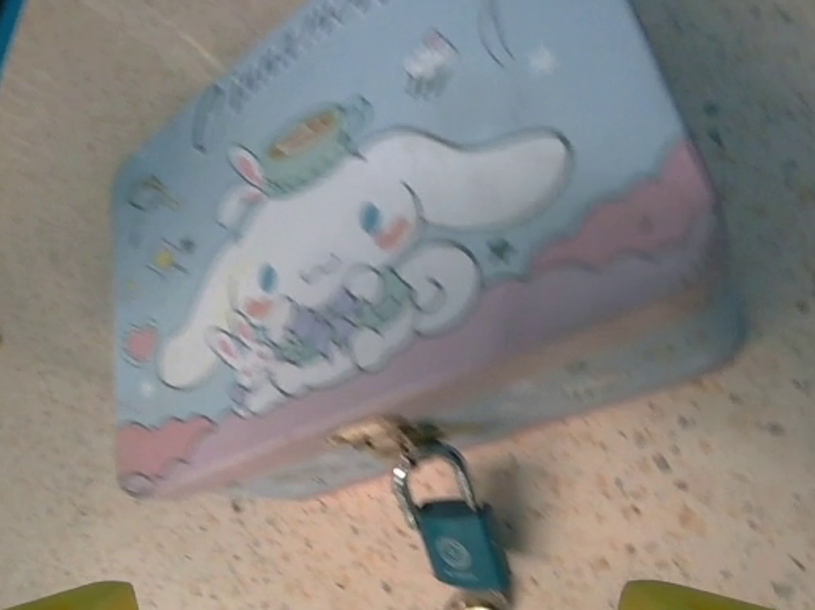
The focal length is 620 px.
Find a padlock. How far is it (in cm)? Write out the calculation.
Location: (457, 527)
Opposite edges: (415, 449), (488, 590)
Apparent span = √((488 − 415)² + (590 − 449)²) = 159 px
Physical span ≈ 4.5 cm
Distance = focal length × physical span ÷ apparent span = 620 × 4.5 ÷ 159 = 17.5 cm
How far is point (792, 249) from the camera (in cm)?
16.1
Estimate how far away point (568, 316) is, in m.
0.115
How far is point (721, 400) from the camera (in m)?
0.164
